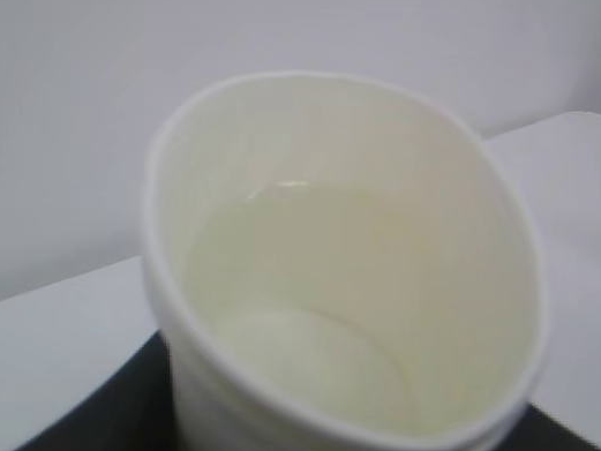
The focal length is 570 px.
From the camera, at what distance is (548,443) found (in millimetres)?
76

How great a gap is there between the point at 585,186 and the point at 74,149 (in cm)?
39.0

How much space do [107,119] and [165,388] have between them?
23.0 centimetres

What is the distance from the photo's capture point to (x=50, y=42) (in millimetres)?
259

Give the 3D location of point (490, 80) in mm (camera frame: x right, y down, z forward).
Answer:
(166, -127, 499)

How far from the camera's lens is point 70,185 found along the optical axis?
11.94 inches

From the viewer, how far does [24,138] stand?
0.28 m

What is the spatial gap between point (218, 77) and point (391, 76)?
14.8cm

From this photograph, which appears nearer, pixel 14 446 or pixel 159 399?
pixel 159 399

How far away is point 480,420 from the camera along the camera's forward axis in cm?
8.1

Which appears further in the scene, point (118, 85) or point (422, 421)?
point (118, 85)

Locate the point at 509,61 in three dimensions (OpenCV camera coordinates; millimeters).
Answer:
(184, -144, 503)

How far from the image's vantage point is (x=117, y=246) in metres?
0.34

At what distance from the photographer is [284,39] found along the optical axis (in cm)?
33.9

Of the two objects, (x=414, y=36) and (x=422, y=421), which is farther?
(x=414, y=36)

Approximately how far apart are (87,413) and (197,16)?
25.4 centimetres

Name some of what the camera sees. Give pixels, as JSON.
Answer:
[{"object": "cup", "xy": [350, 306]}]

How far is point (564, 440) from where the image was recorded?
7.7cm
